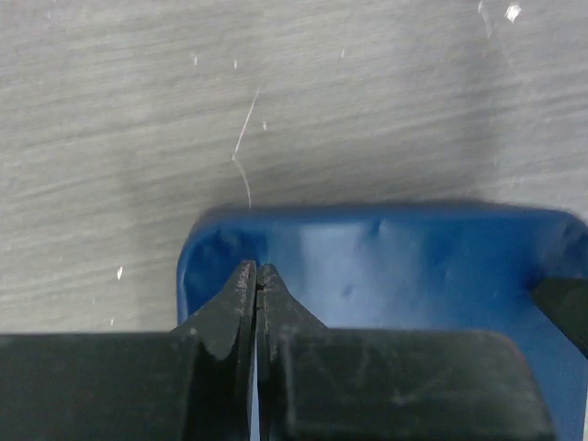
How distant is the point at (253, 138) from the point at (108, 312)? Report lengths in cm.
Roughly 12.3 centimetres
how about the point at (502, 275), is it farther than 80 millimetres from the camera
Yes
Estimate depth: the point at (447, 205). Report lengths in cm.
Roughly 23.6 centimetres
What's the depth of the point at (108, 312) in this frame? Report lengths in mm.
Roughly 208 millimetres
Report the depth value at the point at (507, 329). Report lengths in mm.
Roughly 177 millimetres
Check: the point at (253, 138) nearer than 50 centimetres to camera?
Yes
